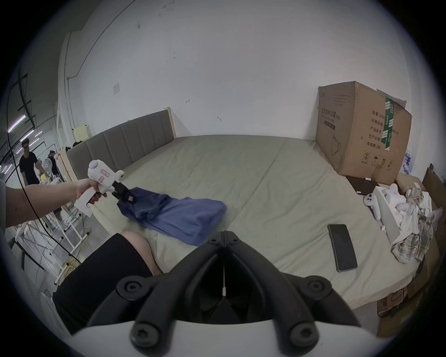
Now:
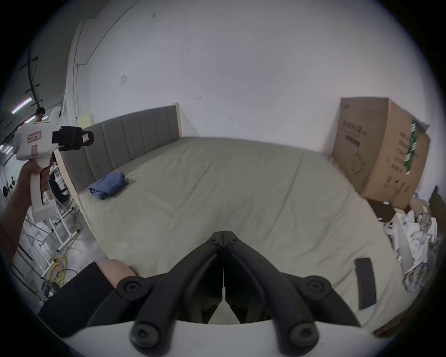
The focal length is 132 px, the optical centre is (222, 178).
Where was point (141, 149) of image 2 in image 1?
[140, 152]
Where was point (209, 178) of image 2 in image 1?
[199, 169]
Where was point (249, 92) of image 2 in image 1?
[232, 91]
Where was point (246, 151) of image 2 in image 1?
[232, 144]
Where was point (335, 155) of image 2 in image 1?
[317, 140]
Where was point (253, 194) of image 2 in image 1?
[235, 177]
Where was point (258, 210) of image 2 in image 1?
[238, 189]
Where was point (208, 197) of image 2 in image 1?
[199, 183]
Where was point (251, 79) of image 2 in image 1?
[233, 79]
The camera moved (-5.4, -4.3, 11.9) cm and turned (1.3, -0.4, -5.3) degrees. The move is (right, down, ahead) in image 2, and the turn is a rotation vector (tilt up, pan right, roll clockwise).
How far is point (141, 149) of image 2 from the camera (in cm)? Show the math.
In image 1: (140, 152)
Lens distortion: too large to triangulate
Depth by eye ≈ 93.5 cm
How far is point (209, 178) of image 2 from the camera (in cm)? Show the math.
In image 1: (199, 169)
Lens distortion: small
With the camera's turn undone = (199, 169) rotated by (-1.3, 0.4, 5.3) degrees = (201, 170)
Parallax in x = 201 − 209 = -8 px, too small to triangulate
Depth by eye ≈ 58.1 cm
